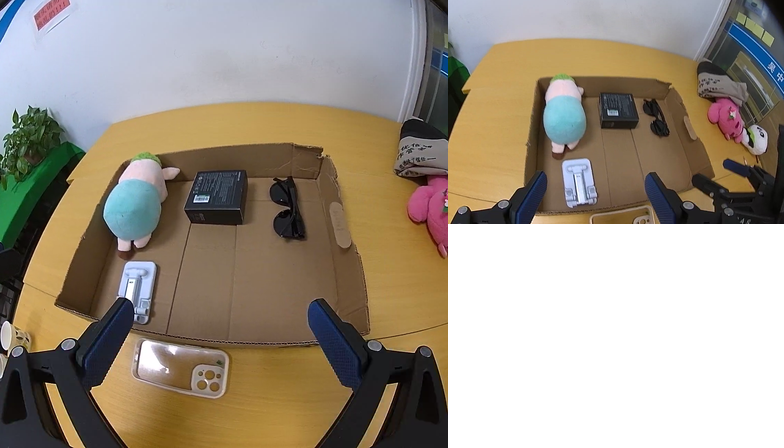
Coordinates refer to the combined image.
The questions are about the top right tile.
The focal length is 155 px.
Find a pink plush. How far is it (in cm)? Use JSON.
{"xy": [726, 117], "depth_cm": 45.8}
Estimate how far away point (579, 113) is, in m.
0.316
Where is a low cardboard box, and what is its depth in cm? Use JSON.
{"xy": [531, 133], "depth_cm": 30.5}
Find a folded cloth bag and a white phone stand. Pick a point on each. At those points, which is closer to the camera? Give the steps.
Folded cloth bag: at (719, 85), depth ≈ 52.7 cm
White phone stand: at (578, 185), depth ≈ 30.8 cm
Compare the depths: 30.8 < 52.7
Answer: white phone stand
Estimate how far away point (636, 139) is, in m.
0.414
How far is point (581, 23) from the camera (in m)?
0.649
